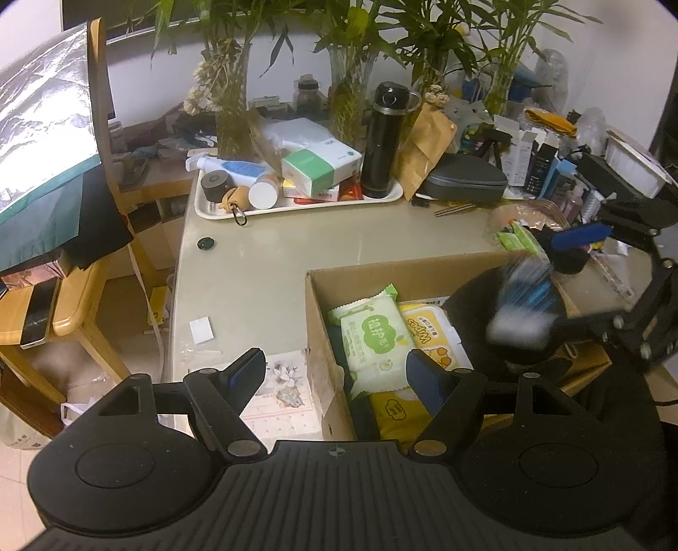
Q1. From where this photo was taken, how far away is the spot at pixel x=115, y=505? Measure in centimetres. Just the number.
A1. 3.5

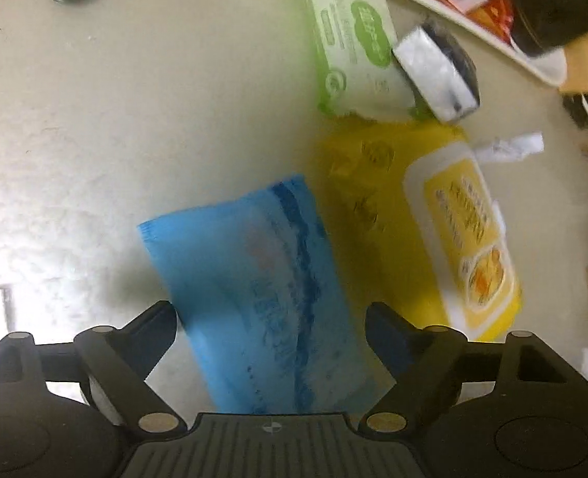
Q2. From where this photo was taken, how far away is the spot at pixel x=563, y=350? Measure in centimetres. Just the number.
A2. 29.0

